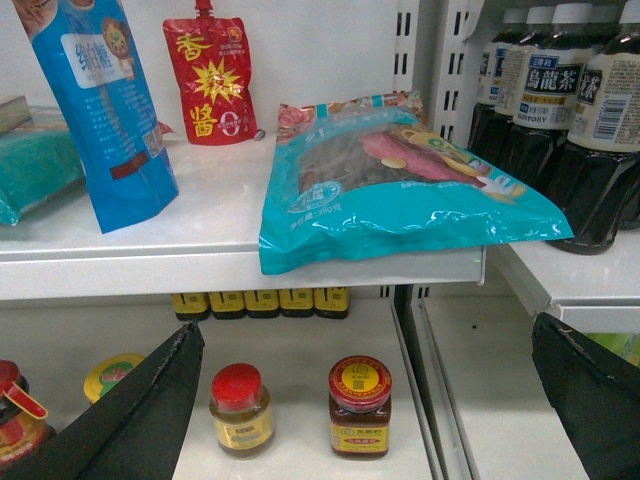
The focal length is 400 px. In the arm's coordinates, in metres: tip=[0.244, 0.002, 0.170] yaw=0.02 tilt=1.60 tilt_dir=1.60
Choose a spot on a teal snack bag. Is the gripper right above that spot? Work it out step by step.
Teal snack bag: at (400, 190)
Where the gripper would land: below the picture
Error right in the picture ≈ 0.042 m
Error up in the picture ≈ 0.189 m
Picture right, in the arm's axes = (cos(yaw), sin(yaw)) = (cos(0.02), sin(0.02)) = (1.000, 0.020)
Picture up, in the arm's axes = (-sin(yaw), cos(yaw)) = (-0.020, 1.000)
Move = error right × picture right + error up × picture up = 0.042 × (1.000, 0.020) + 0.189 × (-0.020, 1.000) = (0.038, 0.190) m
Goal = tip + move = (0.244, 0.002) + (0.038, 0.190) = (0.282, 0.192) m
Length of the move = √(0.038² + 0.190²) = 0.194 m
Lined up (within 0.02 m)? 0.194 ≥ 0.02, so no
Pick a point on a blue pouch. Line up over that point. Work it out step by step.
Blue pouch: at (105, 110)
Where the gripper would land: below the picture
Error right in the picture ≈ -0.168 m
Error up in the picture ≈ 0.223 m
Picture right, in the arm's axes = (cos(yaw), sin(yaw)) = (cos(0.02), sin(0.02)) = (1.000, 0.020)
Picture up, in the arm's axes = (-sin(yaw), cos(yaw)) = (-0.020, 1.000)
Move = error right × picture right + error up × picture up = -0.168 × (1.000, 0.020) + 0.223 × (-0.020, 1.000) = (-0.172, 0.220) m
Goal = tip + move = (0.244, 0.002) + (-0.172, 0.220) = (0.072, 0.222) m
Length of the move = √((-0.172)² + 0.220²) = 0.279 m
Lined up to begin with (within 0.02 m)? 0.279 ≥ 0.02, so no
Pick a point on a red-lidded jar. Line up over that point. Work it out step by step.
Red-lidded jar: at (240, 408)
Where the gripper would land: below the picture
Error right in the picture ≈ -0.106 m
Error up in the picture ≈ 0.215 m
Picture right, in the arm's axes = (cos(yaw), sin(yaw)) = (cos(0.02), sin(0.02)) = (1.000, 0.020)
Picture up, in the arm's axes = (-sin(yaw), cos(yaw)) = (-0.020, 1.000)
Move = error right × picture right + error up × picture up = -0.106 × (1.000, 0.020) + 0.215 × (-0.020, 1.000) = (-0.110, 0.213) m
Goal = tip + move = (0.244, 0.002) + (-0.110, 0.213) = (0.134, 0.215) m
Length of the move = √((-0.110)² + 0.213²) = 0.240 m
Lined up to begin with (within 0.02 m)? 0.240 ≥ 0.02, so no
